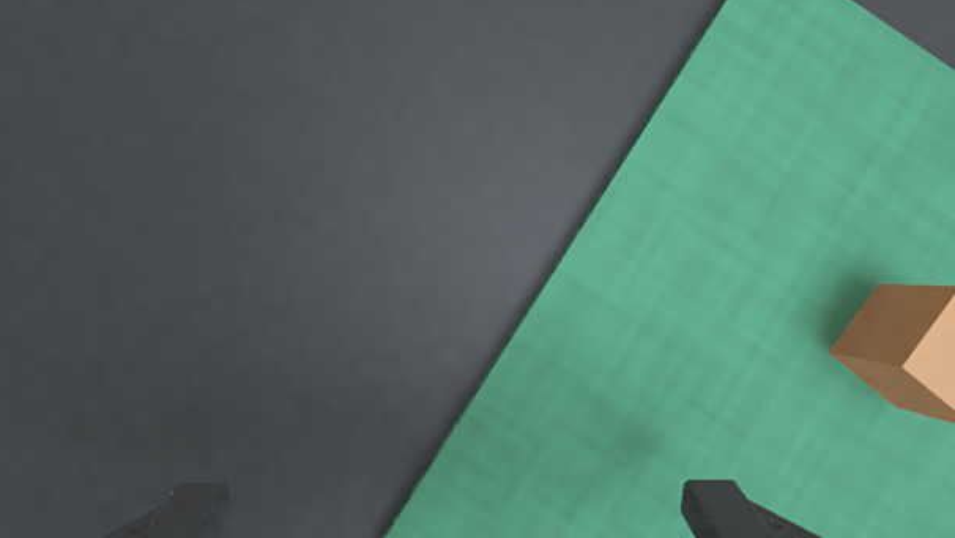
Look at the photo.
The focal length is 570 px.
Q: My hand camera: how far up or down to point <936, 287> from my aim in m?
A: up 0.034 metres
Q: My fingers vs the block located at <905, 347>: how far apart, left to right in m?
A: right 0.079 metres
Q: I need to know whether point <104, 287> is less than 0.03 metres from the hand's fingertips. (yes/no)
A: no
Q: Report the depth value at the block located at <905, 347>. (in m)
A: 0.100 metres
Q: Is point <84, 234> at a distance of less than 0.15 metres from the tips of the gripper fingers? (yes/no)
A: yes
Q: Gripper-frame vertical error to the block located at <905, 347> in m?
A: up 0.025 metres
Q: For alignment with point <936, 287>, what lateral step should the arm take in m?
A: right 0.087 metres
